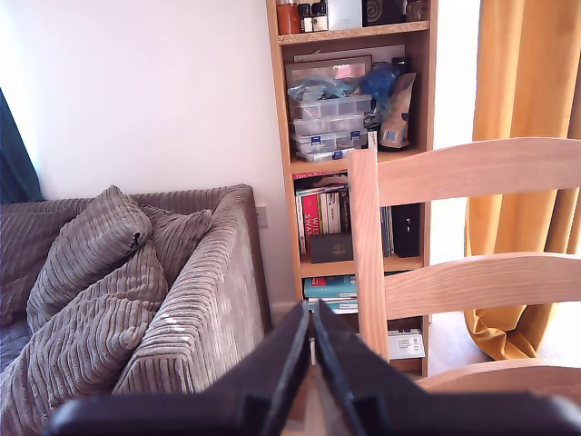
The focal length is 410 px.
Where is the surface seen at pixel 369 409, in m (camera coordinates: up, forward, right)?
(-0.030, 0.064, 0.012)

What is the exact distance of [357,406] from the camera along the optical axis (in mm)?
72

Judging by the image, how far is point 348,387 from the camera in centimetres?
8.1

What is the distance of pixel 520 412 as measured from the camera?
0.053 meters

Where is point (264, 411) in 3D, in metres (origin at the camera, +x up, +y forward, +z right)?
(-0.033, 0.070, -0.005)

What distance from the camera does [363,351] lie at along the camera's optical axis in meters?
0.095

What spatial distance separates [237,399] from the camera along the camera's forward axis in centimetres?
5.8

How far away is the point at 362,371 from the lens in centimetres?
8.7

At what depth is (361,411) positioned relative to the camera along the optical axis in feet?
0.224

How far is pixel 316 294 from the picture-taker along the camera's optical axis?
122.0 centimetres

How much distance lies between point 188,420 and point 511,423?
41 millimetres

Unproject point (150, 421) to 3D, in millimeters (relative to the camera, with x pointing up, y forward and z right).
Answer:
(-27, 54, -19)

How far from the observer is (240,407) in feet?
0.184
